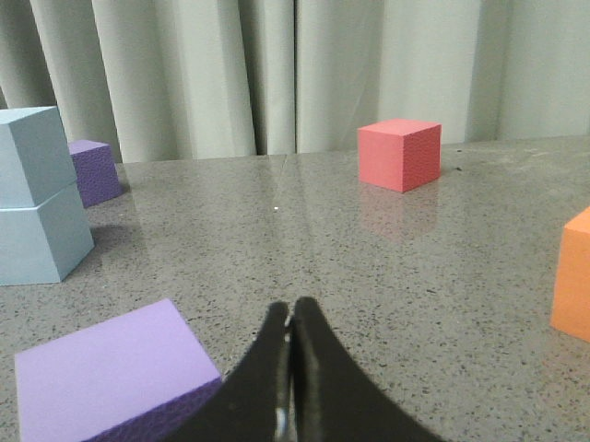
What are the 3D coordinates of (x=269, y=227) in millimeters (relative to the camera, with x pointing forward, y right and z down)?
(409, -20, 16)

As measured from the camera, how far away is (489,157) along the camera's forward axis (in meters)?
0.546

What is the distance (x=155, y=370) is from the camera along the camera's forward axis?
16.0 centimetres

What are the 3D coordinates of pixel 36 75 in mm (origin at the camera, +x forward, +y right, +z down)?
(655, -366, -192)

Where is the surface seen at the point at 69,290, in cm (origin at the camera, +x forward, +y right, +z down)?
(33.6, -16.3, 5.9)

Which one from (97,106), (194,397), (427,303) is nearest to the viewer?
(194,397)

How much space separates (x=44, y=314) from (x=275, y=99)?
399mm

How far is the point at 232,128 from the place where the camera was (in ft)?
2.067

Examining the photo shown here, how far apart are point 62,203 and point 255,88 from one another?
0.336m

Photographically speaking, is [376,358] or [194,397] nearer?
[194,397]

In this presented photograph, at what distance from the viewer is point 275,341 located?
0.092 m

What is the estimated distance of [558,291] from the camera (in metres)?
0.245

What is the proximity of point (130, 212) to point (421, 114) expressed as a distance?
394mm

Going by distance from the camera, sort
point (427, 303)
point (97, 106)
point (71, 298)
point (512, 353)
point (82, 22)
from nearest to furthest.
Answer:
point (512, 353) < point (427, 303) < point (71, 298) < point (82, 22) < point (97, 106)

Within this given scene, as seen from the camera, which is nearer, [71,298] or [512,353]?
[512,353]

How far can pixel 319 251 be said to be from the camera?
0.358 m

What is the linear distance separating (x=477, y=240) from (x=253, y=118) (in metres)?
0.382

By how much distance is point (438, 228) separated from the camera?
0.379m

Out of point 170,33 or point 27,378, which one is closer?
point 27,378

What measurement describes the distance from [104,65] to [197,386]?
575 mm

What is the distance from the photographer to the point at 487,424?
0.198 metres

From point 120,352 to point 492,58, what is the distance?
1.891 ft

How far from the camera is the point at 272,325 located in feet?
0.322
